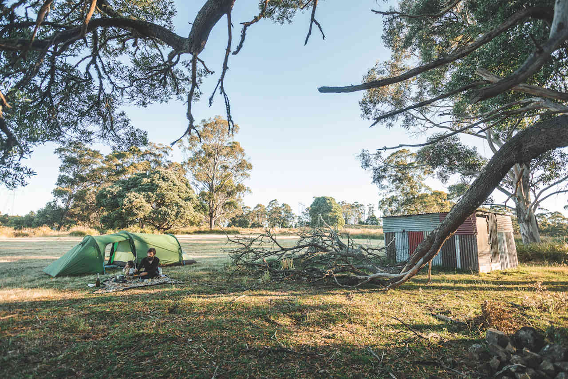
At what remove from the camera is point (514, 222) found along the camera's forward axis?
29.8 metres

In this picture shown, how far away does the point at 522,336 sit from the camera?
10.0 ft

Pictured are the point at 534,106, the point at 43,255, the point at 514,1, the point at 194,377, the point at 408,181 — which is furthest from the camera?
the point at 408,181

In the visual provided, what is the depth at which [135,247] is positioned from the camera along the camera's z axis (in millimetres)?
9188

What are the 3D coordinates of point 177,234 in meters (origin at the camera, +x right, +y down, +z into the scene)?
(-12.38, 5.25, 29.14)

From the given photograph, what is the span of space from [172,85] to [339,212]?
56553 mm

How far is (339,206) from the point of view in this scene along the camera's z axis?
62781 millimetres

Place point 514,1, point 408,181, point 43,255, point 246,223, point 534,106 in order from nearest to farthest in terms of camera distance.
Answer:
point 534,106
point 514,1
point 43,255
point 408,181
point 246,223

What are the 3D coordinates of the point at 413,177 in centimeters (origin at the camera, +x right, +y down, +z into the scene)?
(1481, -142, 2878)

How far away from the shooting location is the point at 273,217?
55.8 meters

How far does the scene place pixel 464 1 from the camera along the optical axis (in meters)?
8.41

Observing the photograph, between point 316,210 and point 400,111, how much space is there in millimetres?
56090

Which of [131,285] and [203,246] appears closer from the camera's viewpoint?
[131,285]

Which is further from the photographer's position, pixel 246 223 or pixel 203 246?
pixel 246 223

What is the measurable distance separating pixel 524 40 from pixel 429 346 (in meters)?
6.27

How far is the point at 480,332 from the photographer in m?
3.79

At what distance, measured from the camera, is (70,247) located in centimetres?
1542

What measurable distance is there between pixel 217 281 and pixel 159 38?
630cm

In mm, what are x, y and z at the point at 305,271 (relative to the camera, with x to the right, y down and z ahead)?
(635, 2474, 7574)

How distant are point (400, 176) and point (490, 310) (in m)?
24.8

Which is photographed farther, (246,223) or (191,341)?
(246,223)

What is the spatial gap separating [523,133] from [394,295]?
13.7 feet

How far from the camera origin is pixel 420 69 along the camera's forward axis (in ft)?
8.02
